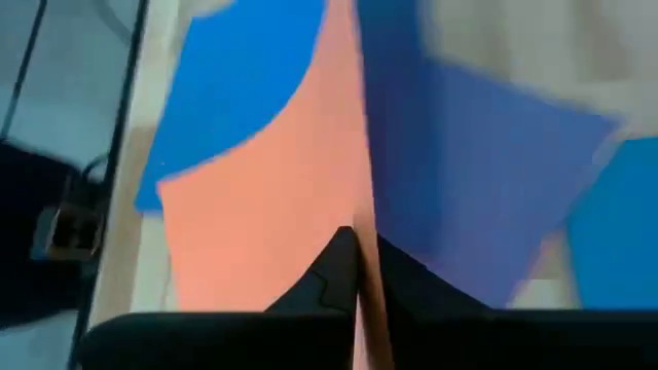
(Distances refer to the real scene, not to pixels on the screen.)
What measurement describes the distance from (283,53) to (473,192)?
0.223 metres

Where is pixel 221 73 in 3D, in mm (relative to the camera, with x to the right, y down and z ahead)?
(-112, -121, 356)

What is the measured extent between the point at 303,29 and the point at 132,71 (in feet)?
0.757

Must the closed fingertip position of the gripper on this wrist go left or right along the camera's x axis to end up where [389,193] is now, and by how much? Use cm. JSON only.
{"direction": "right", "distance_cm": 3.8}

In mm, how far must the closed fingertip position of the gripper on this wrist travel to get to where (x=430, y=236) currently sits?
151

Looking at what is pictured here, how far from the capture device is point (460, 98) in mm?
265

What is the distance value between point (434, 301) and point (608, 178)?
0.751ft

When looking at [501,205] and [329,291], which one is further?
[501,205]

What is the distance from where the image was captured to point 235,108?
1.104ft

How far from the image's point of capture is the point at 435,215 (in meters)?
0.246

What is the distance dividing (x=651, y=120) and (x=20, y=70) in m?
2.659

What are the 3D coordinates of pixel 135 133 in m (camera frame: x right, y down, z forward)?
(-0.217, -0.060, 0.377)

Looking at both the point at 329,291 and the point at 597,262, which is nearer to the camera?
the point at 329,291

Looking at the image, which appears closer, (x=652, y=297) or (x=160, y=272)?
(x=652, y=297)

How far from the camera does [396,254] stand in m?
0.082

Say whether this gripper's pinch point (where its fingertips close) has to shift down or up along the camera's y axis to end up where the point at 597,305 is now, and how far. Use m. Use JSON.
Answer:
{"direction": "down", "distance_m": 0.054}

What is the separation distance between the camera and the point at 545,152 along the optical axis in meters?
0.233

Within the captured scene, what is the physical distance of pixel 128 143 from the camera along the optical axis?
0.376 metres

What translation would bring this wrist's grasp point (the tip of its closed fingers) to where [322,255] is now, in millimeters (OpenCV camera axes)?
(-12, -2, -27)

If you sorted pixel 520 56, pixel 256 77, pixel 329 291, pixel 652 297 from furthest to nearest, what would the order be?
pixel 256 77
pixel 520 56
pixel 652 297
pixel 329 291

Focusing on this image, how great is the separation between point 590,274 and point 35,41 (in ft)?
8.809

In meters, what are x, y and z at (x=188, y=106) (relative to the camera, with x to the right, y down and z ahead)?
(-0.149, -0.086, 0.360)

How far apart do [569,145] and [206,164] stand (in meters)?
0.299

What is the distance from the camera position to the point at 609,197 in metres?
0.214

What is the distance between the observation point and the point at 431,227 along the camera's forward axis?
0.245 metres

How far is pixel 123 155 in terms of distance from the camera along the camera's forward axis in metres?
0.374

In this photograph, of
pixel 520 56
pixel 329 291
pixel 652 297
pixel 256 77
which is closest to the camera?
pixel 329 291
